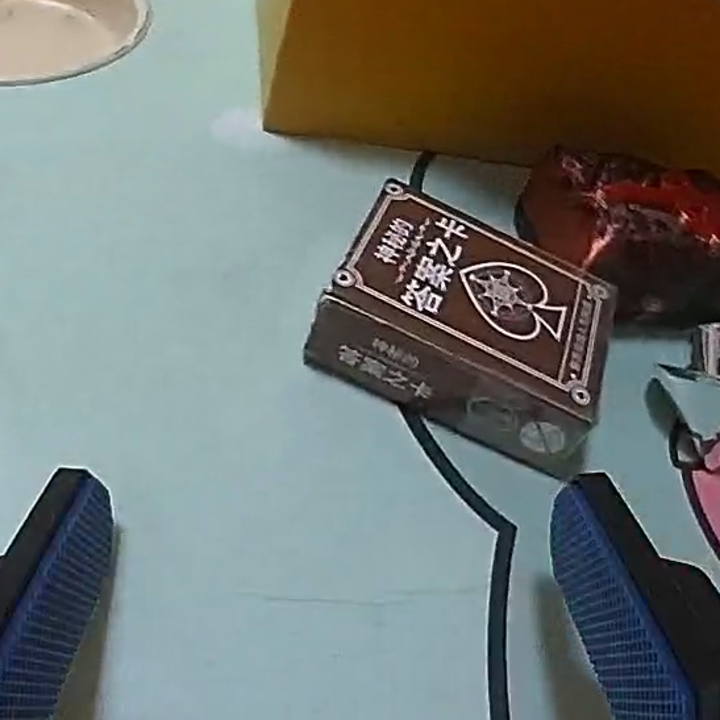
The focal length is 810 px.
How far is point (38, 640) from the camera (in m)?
0.085
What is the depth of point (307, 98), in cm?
20.0
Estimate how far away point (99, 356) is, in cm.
14.7
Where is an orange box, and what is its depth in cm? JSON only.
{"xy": [408, 29], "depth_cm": 18.6}
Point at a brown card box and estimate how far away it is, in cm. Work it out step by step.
Location: (445, 315)
Edges: (339, 266), (599, 386)
Span in the image = √((599 - 339)² + (386 - 266)²) = 286 px
Actual span ≈ 5.3 cm
Depth = focal length · actual span / span in the image = 810 · 5.3 / 286 = 15.0 cm
